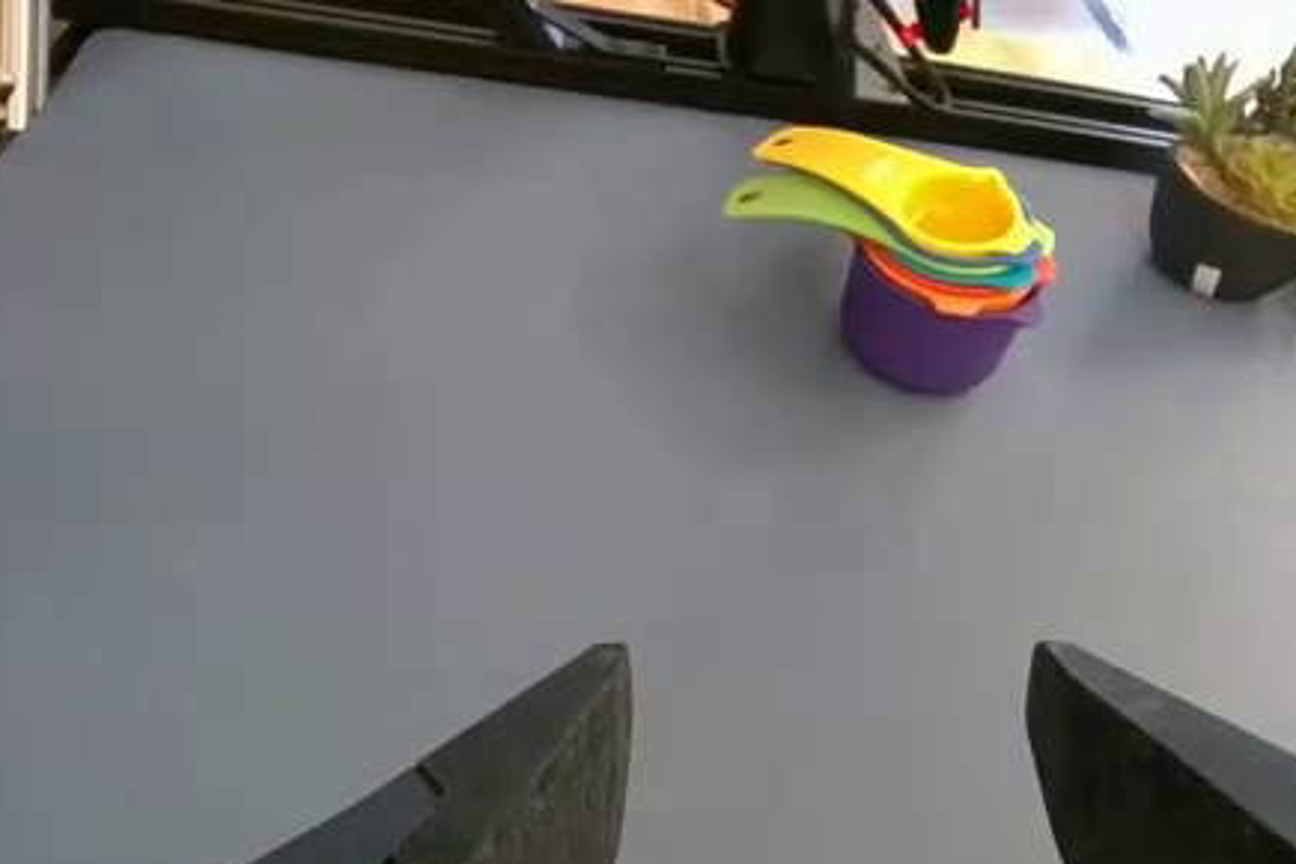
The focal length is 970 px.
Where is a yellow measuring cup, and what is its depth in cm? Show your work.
Pixel: (951, 204)
Edges: (759, 159), (1027, 226)
Span in the image = sqrt((1027 - 759)**2 + (226 - 159)**2) = 276 px
Actual span ~ 11.4 cm
Distance = focal length * actual span / span in the image = 970 * 11.4 / 276 = 40.1 cm
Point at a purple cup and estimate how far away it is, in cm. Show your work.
Pixel: (931, 353)
Edges: (840, 308), (1005, 348)
Span in the image = sqrt((1005 - 840)**2 + (348 - 308)**2) = 170 px
Actual span ~ 7.3 cm
Distance = focal length * actual span / span in the image = 970 * 7.3 / 170 = 41.7 cm
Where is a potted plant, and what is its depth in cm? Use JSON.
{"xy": [1282, 168], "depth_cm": 48.2}
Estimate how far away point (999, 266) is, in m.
0.384
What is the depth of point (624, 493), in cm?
36.9
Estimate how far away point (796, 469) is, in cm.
39.4
